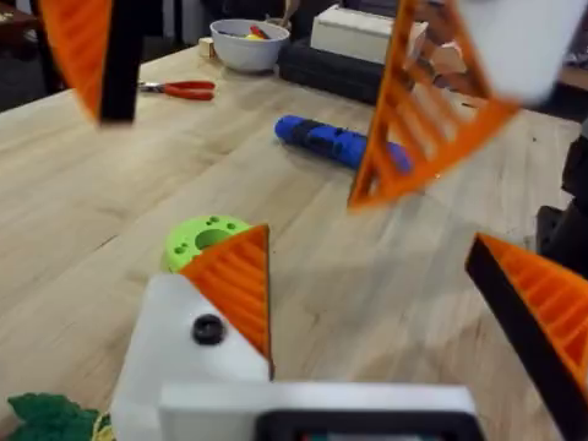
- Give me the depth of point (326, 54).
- 82.2cm
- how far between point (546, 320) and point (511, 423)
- 20.1cm
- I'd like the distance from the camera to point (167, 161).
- 55.6cm
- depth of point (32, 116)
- 60.5cm
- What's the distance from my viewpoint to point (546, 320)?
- 16.9cm
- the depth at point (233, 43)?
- 80.5cm
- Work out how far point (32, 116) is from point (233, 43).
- 36.9cm
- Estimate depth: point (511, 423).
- 32.7cm
